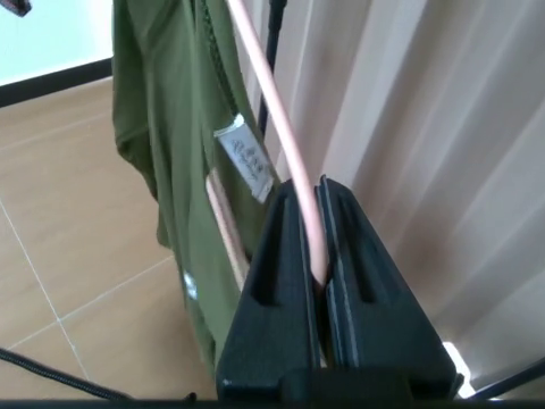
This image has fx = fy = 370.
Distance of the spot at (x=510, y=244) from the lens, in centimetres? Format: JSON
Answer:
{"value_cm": 69.9}
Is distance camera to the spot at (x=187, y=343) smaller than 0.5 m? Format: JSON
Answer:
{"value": false}
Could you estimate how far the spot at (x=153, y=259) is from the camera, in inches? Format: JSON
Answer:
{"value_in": 49.5}
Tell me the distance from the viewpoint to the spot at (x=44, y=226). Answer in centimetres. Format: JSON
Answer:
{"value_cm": 131.4}
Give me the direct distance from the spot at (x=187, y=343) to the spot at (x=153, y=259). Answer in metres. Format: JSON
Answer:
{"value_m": 0.317}
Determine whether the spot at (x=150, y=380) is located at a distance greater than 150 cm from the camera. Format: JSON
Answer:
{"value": false}
